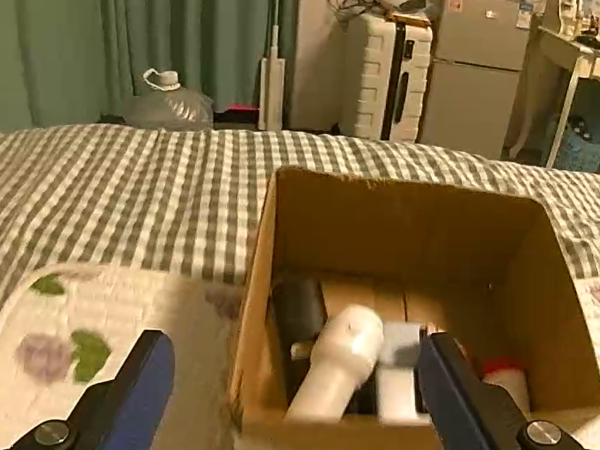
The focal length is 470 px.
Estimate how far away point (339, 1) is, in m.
2.005
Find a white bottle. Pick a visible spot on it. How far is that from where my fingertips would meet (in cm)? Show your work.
Where the fingertips would meet: pixel (293, 341), depth: about 13.1 cm
White bottle: pixel (340, 362), depth: about 29.8 cm
Ahead = object depth - fingertip depth = 29.8 - 13.1 = 16.7 cm
Right of the fingertips: about 3.0 cm
Down from the fingertips: about 5.9 cm
Straight-line distance = sqrt(ahead^2 + right^2 + down^2) = sqrt(16.7^2 + 3.0^2 + 5.9^2) = 18.0 cm
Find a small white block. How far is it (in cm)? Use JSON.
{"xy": [401, 389], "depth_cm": 30.0}
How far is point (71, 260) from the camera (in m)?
0.381
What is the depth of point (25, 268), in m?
0.361
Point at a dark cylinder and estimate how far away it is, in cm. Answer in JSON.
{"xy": [301, 308], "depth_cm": 37.1}
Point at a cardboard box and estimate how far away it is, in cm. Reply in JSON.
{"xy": [420, 300], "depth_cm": 39.9}
